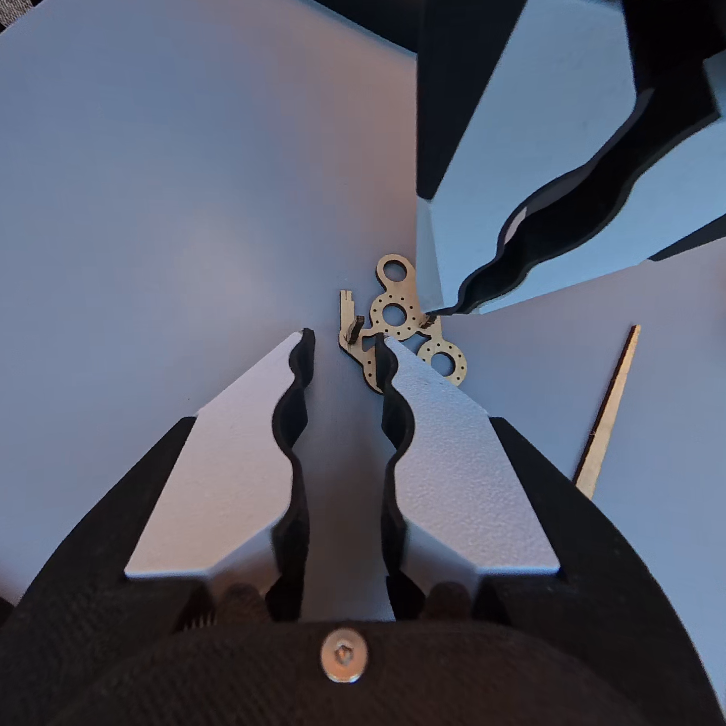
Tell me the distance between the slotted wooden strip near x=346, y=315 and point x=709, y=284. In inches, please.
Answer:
About 7.2 in.
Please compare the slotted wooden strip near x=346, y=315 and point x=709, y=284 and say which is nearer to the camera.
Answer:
The closer one is the slotted wooden strip near x=346, y=315.
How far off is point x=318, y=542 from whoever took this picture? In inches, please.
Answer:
Somewhere near 5.3 in.
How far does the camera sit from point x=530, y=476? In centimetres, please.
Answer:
I'd estimate 8.0 cm.
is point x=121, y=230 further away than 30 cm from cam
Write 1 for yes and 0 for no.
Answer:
0
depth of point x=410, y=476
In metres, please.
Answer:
Somewhere near 0.079 m.
